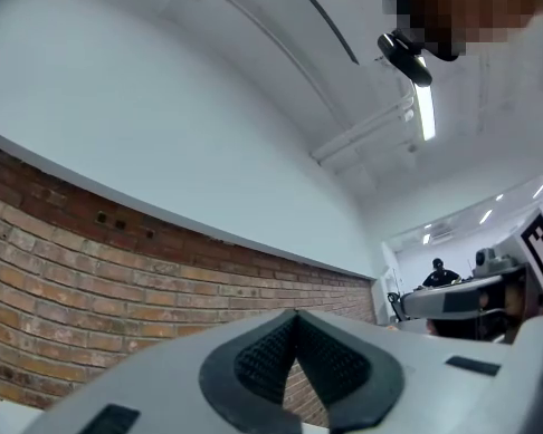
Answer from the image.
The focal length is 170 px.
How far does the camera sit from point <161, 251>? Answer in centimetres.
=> Along the camera's viewing axis, point <161, 251> is 61.6 centimetres out.
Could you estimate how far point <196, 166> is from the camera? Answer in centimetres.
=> The camera sees point <196, 166> at a depth of 72.7 centimetres.
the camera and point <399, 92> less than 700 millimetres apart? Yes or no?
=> no
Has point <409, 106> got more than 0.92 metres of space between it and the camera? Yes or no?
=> yes
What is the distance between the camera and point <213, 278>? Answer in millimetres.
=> Point <213, 278> sits 729 millimetres from the camera.
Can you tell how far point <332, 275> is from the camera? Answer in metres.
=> The z-distance from the camera to point <332, 275> is 1.534 metres.
